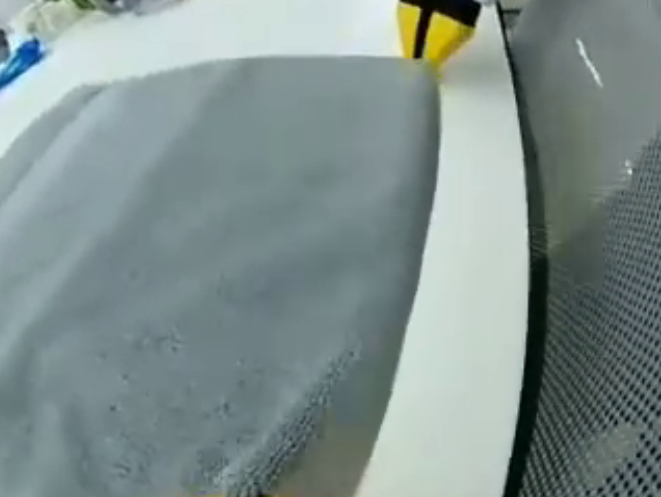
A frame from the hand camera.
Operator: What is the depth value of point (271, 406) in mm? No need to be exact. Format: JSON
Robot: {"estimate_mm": 149}
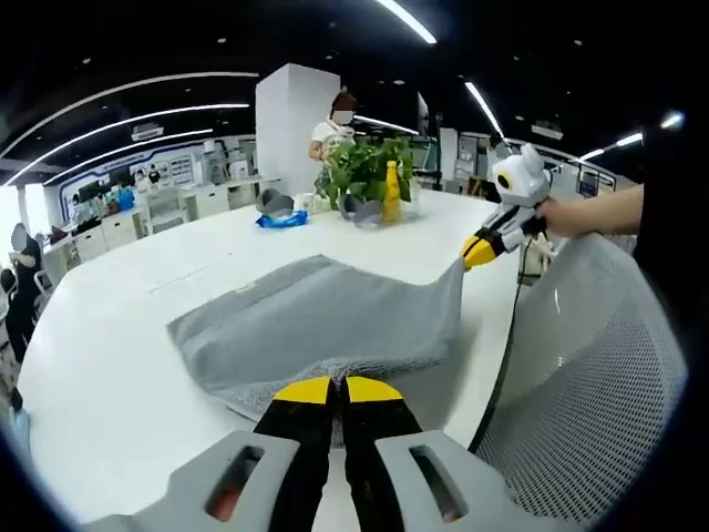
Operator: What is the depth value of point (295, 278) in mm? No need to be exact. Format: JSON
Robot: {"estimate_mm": 429}
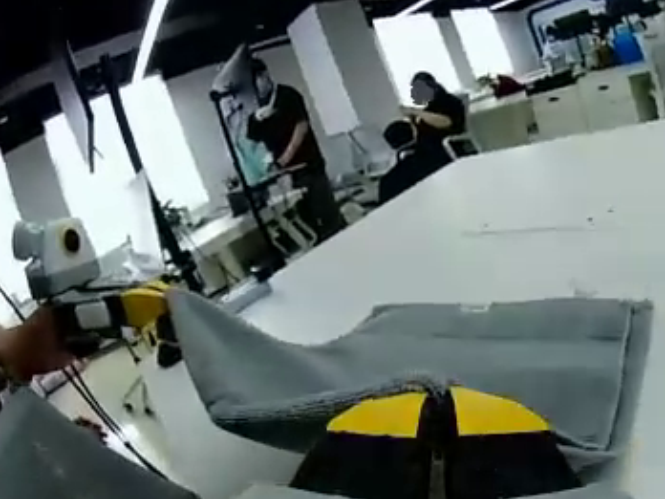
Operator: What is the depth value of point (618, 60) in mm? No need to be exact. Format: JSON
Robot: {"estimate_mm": 2506}
